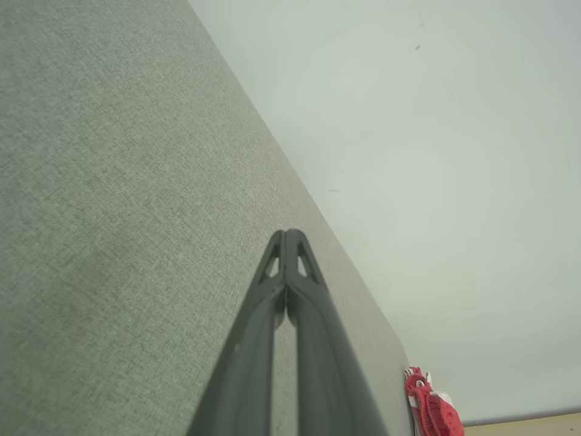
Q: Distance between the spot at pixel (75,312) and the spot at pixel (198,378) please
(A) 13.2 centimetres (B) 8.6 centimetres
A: B
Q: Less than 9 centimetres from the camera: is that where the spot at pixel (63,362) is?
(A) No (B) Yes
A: A
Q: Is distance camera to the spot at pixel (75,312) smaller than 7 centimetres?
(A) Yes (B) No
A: B
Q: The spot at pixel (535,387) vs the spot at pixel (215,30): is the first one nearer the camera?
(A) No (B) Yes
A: A
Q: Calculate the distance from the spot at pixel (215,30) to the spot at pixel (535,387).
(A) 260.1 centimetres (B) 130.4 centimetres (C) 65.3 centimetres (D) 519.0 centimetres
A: B
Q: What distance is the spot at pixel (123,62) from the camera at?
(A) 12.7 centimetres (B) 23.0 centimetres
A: B
